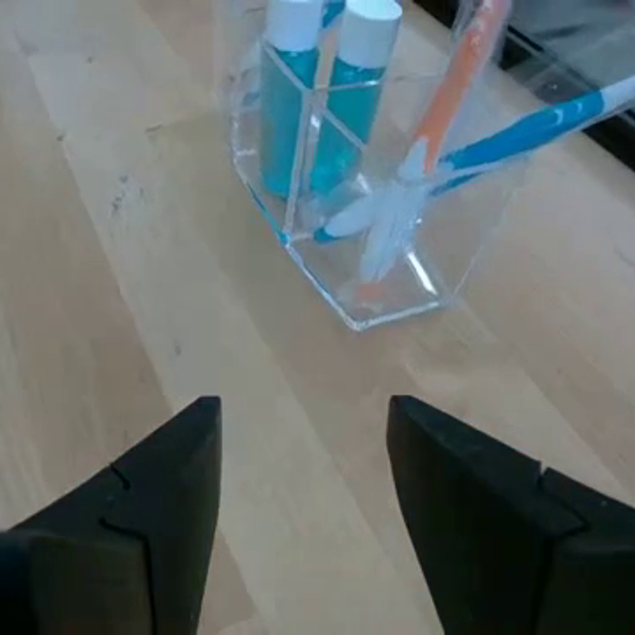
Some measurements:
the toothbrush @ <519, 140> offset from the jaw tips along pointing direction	10.2 cm
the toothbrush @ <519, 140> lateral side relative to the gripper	right
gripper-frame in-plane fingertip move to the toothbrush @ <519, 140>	right: 8.0 cm; up: 4.6 cm
